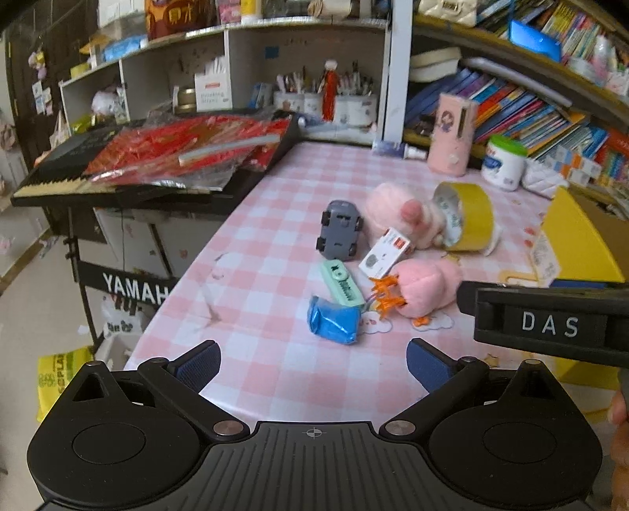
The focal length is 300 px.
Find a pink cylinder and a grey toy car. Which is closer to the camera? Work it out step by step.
Pink cylinder: at (453, 133), depth ≈ 48.7 cm
Grey toy car: at (341, 220), depth ≈ 30.3 cm
Comparison: 30.3 < 48.7
Closer to the camera: grey toy car
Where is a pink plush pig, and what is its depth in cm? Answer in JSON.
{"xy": [392, 204], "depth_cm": 29.8}
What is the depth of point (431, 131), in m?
0.600
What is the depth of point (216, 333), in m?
0.256
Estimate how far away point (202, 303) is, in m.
0.282
